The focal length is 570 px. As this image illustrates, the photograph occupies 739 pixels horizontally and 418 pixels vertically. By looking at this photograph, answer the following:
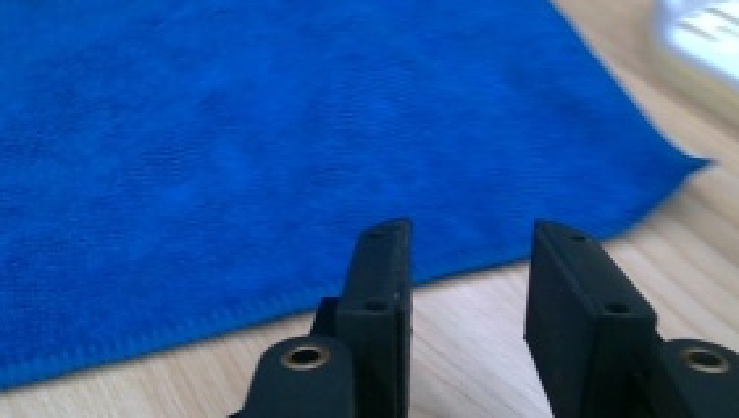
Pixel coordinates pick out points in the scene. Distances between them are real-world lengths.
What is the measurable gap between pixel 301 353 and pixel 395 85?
14.9cm

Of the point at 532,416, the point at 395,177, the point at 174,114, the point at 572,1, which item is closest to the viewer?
the point at 532,416

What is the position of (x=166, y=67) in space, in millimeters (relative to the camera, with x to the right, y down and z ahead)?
(-74, -52, 222)

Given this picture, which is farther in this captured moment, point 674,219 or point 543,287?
point 674,219

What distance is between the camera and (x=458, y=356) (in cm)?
13.8

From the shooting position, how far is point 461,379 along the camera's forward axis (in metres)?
0.134

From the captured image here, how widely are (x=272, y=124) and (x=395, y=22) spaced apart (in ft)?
0.243

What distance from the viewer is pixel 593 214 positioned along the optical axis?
0.162m

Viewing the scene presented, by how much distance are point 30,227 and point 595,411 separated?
0.161m

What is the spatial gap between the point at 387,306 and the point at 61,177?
5.75 inches

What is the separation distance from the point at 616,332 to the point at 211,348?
10.4 centimetres

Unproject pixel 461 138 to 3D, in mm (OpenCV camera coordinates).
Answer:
(31, -23, 187)

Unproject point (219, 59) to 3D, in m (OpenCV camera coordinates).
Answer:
(-0.055, -0.056, 0.225)

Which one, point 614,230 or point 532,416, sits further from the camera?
point 614,230

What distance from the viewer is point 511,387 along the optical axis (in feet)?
0.431

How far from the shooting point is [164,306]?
15.2cm

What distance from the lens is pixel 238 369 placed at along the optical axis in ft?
0.461

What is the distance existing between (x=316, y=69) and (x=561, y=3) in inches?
4.37

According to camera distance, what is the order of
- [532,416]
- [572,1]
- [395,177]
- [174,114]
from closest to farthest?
[532,416] → [395,177] → [174,114] → [572,1]

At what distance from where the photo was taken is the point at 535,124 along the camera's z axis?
0.189 m

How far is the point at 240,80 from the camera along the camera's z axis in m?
0.214

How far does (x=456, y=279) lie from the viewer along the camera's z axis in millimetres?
153
